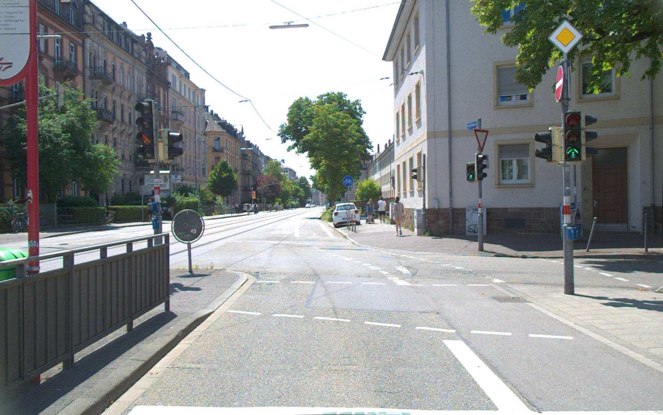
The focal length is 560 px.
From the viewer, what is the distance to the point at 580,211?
18990 mm

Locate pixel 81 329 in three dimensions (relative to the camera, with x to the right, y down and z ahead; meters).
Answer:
(-2.28, 1.06, 4.98)

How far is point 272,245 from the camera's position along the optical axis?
20286 millimetres

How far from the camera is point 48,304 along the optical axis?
4.30 metres

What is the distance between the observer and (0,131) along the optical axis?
3744 cm

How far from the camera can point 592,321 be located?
24.5 ft

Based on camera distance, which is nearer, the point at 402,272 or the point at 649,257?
the point at 402,272

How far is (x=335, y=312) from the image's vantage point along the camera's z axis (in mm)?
8101

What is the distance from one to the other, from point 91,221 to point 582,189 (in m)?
32.3

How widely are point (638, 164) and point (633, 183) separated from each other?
0.72 m

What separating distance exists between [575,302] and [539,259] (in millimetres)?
6648

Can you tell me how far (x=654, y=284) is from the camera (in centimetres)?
1047

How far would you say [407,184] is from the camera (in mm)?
29651

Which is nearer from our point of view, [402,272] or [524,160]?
[402,272]

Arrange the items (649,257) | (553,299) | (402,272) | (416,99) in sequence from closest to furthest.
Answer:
(553,299) → (402,272) → (649,257) → (416,99)

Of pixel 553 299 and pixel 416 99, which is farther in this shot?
pixel 416 99

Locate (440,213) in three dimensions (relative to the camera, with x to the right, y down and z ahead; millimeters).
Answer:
(4301, 358, 23104)

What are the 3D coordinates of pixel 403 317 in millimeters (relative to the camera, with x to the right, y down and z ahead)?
(938, 1524, 7835)

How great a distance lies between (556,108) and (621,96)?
2.21 metres

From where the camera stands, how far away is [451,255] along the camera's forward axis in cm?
1685

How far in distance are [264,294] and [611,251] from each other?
11.1 meters

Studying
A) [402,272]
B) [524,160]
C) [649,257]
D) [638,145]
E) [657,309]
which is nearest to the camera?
[657,309]

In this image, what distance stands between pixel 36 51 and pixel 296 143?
60363 mm
